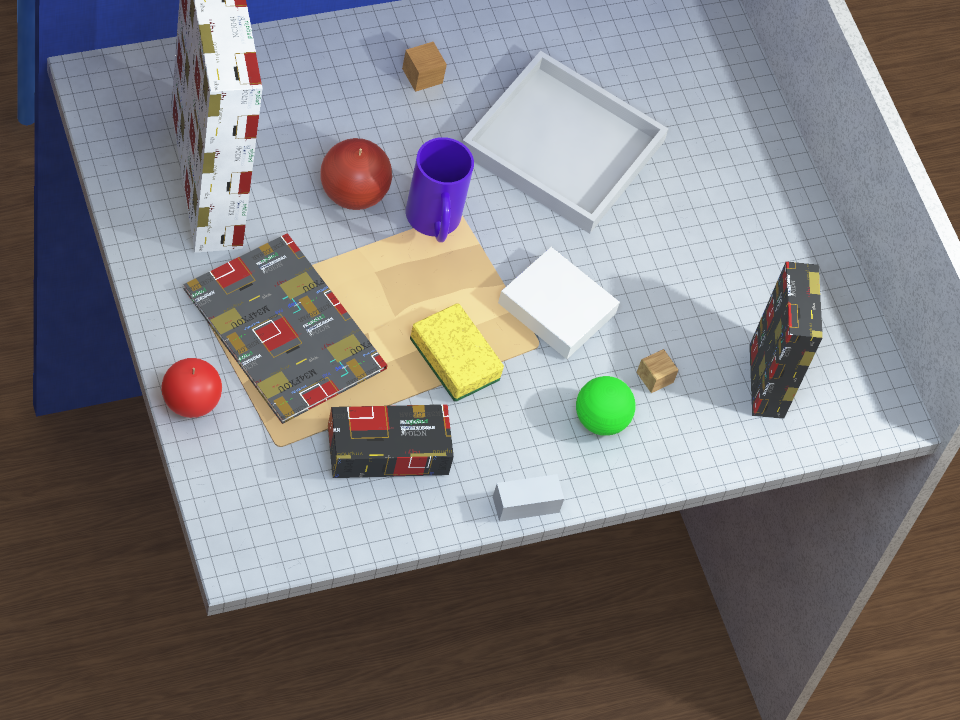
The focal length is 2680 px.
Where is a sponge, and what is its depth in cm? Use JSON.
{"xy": [456, 352], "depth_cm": 299.8}
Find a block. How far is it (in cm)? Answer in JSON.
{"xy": [424, 66], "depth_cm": 319.8}
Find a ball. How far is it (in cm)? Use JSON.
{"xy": [605, 405], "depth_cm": 295.7}
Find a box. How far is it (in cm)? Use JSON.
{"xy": [216, 118], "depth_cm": 284.3}
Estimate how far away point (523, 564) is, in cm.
386.8
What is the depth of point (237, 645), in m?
3.736
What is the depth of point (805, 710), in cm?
381.1
